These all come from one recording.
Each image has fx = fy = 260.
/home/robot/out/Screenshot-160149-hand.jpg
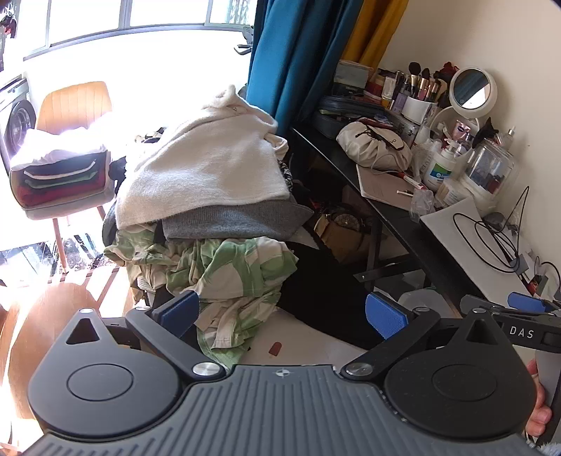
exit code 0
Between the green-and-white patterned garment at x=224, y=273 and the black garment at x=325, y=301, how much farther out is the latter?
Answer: 0.105m
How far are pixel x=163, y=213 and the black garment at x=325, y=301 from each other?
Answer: 0.440m
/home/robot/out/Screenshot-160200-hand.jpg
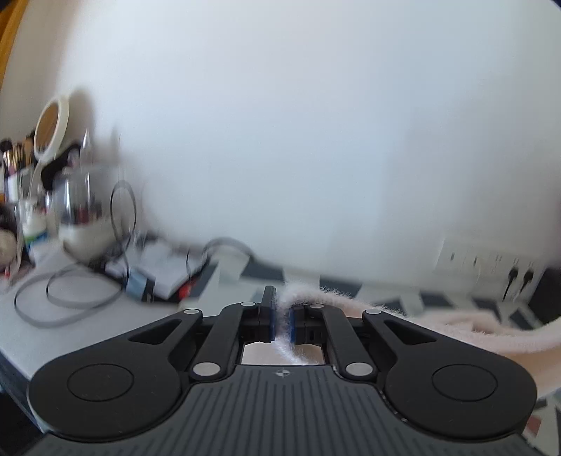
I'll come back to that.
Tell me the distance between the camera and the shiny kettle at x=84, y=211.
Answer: 0.552m
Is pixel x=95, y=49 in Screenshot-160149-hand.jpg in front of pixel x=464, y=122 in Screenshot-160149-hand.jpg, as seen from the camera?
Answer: No
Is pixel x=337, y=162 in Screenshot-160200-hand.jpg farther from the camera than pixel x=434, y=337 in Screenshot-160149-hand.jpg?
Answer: Yes
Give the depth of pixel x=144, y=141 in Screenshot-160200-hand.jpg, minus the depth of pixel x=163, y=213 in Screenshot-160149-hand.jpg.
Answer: 0.084m
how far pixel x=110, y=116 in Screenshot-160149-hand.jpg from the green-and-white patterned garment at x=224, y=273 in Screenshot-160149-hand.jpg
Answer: 0.976m
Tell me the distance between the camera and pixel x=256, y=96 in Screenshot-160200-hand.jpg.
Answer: 0.551m
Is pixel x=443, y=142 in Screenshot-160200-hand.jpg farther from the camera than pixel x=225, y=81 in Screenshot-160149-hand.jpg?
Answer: No
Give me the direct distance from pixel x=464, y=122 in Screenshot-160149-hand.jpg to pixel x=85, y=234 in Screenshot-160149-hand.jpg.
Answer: 1.916m
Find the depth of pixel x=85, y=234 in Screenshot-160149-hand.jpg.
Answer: 1.187m
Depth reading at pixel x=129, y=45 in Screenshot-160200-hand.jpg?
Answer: 0.529m
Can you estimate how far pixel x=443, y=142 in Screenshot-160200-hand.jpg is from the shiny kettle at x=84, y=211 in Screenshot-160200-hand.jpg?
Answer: 0.926m
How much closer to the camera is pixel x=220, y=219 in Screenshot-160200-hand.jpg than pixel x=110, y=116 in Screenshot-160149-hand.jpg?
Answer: 0.240m
